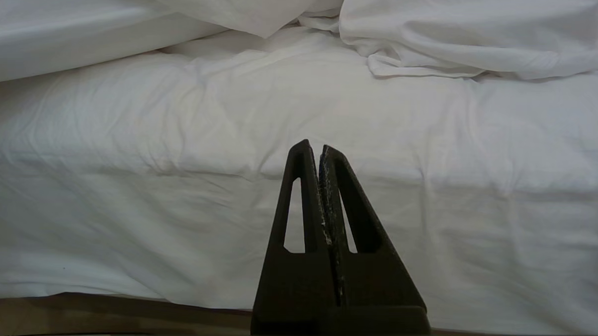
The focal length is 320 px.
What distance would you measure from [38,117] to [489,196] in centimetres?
44.8

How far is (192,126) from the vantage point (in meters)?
0.321

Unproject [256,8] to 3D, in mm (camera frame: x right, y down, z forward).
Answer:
(-47, -177, 357)

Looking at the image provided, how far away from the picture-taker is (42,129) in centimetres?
32.9

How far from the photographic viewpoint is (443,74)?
340 millimetres

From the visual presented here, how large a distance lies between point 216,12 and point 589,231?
1.373 feet

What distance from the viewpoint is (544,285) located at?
0.327 metres

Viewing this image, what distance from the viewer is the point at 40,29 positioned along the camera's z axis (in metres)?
0.316

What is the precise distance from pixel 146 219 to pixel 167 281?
0.100 m

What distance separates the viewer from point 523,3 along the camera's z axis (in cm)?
30.3

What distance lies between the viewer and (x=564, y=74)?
0.327 m

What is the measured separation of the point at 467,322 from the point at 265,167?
30.4 centimetres

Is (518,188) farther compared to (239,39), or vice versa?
(239,39)

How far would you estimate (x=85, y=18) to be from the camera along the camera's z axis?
13.20 inches

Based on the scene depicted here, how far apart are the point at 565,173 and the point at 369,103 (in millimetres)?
178

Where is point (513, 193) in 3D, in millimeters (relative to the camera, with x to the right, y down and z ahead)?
(189, 22, 283)

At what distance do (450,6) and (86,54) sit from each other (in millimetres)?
380

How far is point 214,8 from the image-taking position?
1.122 feet

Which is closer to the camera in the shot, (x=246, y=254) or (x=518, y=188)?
(x=518, y=188)

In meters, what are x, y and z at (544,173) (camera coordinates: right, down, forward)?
(0.211, 0.005, 0.278)

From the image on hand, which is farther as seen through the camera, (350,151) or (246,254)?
(246,254)
